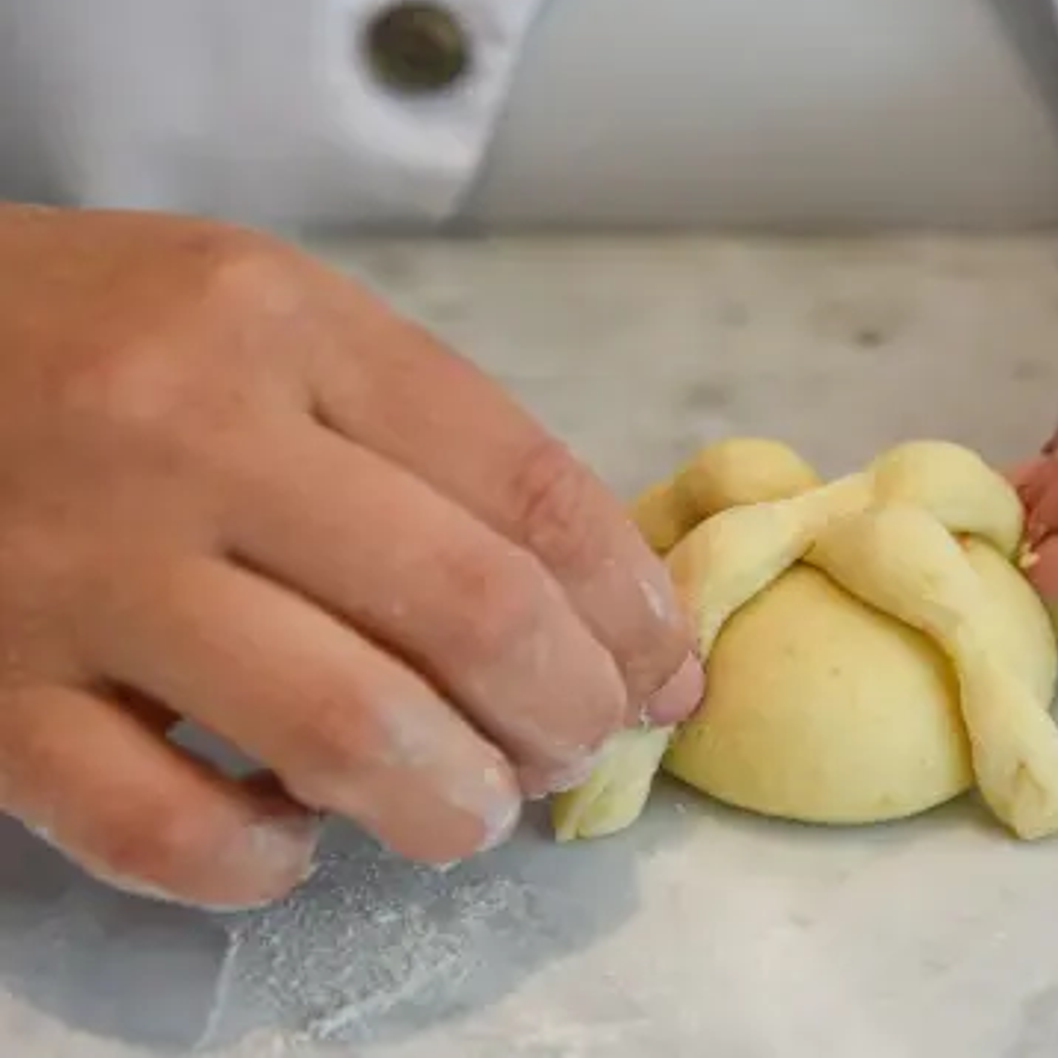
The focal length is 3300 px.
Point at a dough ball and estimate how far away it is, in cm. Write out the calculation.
Location: (846, 701)
Edge pixels: (666, 760), (1053, 636)
Size in pixels = sqrt((1053 - 666)^2 + (760 - 636)^2) = 406 px
Real size: about 6.6 cm
Distance from the camera = focal length * real size / size in pixels = 3300 * 6.6 / 406 = 53.6 cm
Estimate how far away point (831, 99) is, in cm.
68.8
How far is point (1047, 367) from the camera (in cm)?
67.5
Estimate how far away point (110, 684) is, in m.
0.481
